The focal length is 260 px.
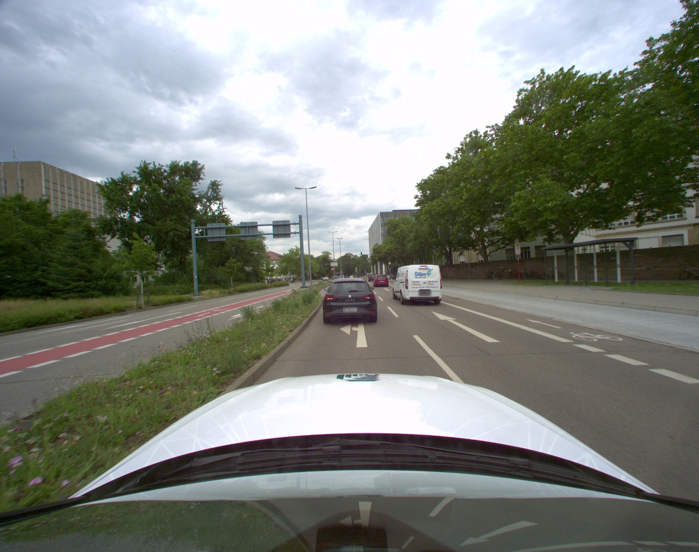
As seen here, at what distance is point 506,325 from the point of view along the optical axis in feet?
24.6

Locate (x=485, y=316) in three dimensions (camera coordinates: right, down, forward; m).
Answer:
(4.51, 1.44, 9.01)

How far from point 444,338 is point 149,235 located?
4108 cm

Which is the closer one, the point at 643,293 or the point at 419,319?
the point at 419,319

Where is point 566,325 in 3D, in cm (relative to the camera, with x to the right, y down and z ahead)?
(581, 139, 715)

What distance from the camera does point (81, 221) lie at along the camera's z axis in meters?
31.1

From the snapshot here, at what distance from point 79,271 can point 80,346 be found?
24.4 m

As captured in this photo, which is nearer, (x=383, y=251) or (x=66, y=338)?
(x=66, y=338)

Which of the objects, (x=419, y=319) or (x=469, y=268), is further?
(x=469, y=268)

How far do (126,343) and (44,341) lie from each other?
429cm

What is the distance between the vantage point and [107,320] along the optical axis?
14.5 meters

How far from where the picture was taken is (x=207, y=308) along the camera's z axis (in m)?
17.0

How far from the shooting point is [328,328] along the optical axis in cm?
756

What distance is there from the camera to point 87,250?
26456 mm

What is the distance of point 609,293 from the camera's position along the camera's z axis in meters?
11.6

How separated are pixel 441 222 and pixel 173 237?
31715mm

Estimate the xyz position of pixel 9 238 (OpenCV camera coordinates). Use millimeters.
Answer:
(-32434, -3347, 24552)

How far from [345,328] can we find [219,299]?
21.9 m

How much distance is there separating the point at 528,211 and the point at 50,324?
29823mm

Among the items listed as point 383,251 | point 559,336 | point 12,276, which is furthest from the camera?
point 383,251

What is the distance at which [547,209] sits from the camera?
2007 centimetres

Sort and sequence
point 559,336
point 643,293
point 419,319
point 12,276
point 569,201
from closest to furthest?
point 559,336 → point 419,319 → point 643,293 → point 569,201 → point 12,276

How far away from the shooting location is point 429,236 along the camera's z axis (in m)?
34.6
